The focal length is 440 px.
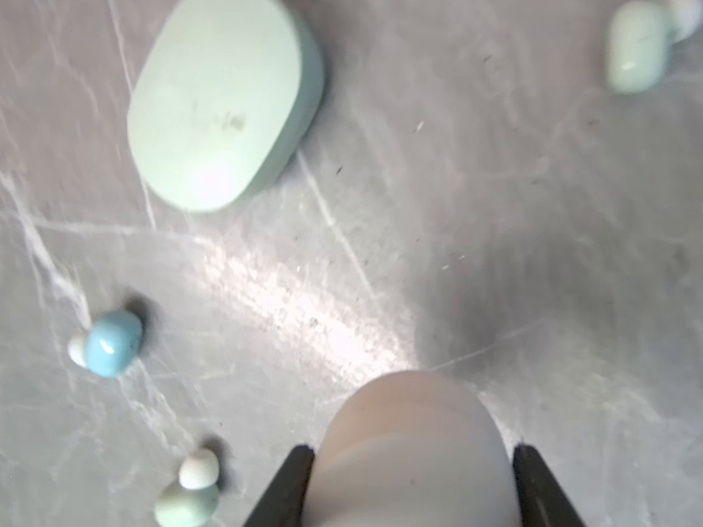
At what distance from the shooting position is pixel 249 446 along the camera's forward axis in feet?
0.57

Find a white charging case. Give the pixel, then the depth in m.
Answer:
(415, 524), 0.073 m

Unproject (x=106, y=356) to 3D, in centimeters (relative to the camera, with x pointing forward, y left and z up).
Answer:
(16.4, 7.9, -2.7)

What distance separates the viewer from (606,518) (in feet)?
0.46

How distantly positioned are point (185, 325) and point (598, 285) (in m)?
0.14

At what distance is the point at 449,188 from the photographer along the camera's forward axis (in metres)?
0.13

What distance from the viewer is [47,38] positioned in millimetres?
158

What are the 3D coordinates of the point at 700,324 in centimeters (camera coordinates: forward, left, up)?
(11.7, -10.1, -1.7)

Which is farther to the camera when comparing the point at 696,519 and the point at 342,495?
the point at 696,519

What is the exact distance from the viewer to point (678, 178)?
0.11 meters

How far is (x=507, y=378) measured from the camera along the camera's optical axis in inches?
5.45

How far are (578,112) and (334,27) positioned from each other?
75mm

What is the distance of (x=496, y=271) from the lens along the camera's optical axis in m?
0.13

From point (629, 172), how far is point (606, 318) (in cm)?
4.1

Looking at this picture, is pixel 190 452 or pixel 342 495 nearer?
pixel 342 495

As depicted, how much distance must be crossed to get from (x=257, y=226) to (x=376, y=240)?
40 mm

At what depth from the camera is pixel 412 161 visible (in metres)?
0.13

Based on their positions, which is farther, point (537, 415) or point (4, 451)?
point (4, 451)
